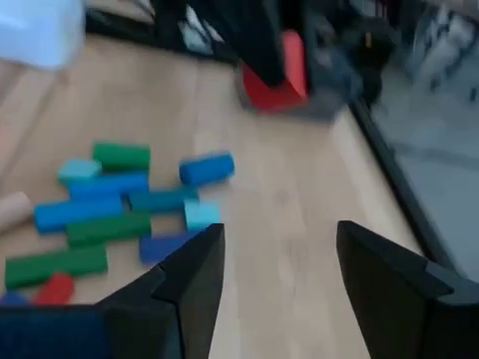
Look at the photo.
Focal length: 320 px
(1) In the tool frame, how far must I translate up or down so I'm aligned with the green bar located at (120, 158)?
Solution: down: 43 millimetres
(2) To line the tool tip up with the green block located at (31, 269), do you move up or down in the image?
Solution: down
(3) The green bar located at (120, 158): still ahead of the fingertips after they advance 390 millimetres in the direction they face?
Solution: no
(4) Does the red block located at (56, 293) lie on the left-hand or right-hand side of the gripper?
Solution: left
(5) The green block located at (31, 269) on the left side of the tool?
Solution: yes
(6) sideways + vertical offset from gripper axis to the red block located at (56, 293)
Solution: left: 160 millimetres, down: 114 millimetres
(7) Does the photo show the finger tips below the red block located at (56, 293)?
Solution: no
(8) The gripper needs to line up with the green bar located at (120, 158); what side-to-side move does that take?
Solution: left: 149 millimetres
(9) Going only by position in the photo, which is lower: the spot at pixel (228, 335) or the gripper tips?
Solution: the spot at pixel (228, 335)
